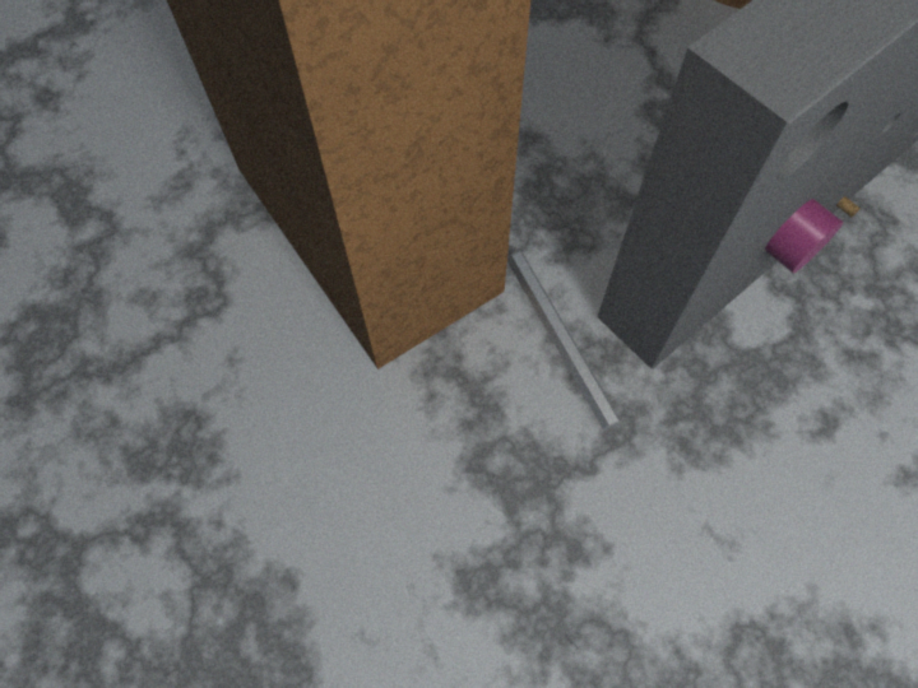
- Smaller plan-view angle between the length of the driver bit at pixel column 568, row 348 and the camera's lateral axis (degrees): 65
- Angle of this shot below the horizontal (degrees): 65
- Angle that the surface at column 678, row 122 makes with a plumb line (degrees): 0
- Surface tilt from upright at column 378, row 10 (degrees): 0
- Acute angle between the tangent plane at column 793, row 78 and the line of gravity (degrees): 90
